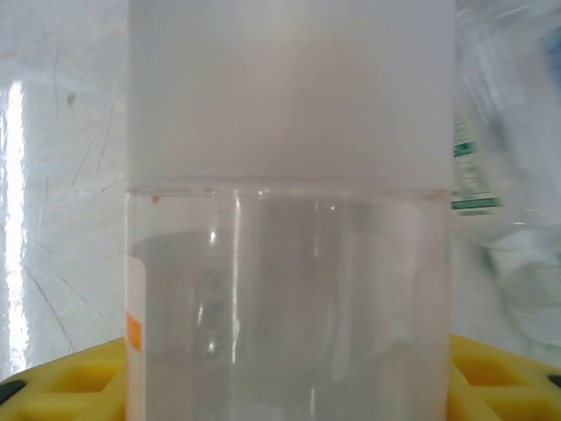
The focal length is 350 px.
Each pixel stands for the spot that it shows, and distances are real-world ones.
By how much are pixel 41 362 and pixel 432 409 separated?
0.14 m

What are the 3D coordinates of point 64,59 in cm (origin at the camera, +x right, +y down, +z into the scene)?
(-8.7, -6.3, 14.0)

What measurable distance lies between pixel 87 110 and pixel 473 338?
0.739 ft

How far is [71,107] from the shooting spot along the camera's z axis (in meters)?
0.14

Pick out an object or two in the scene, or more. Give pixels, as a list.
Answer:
- clear bottle (289, 263)

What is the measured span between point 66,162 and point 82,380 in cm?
10.2

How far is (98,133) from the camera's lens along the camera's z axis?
0.14m

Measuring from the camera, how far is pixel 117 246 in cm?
14.1

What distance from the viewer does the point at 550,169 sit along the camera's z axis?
217 millimetres

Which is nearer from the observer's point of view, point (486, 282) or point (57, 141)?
point (57, 141)

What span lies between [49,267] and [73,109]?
6.4cm

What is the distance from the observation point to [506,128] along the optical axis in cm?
20.7

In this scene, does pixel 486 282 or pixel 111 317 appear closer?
pixel 111 317

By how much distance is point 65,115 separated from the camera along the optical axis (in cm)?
13.9

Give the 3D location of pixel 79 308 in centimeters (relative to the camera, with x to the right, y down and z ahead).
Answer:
(-7.8, 3.8, 13.6)

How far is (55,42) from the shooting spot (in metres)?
0.14

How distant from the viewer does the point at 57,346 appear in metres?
0.13

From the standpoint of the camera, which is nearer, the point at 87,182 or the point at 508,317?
the point at 87,182
